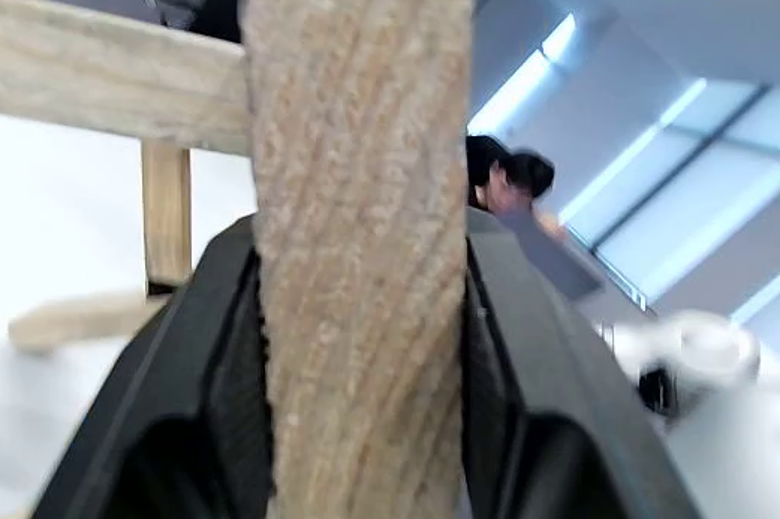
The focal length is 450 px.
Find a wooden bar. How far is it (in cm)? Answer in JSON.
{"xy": [72, 68], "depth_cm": 8.0}
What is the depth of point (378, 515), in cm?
6.8
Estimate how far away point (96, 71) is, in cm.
8.0
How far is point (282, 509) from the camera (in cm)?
6.7
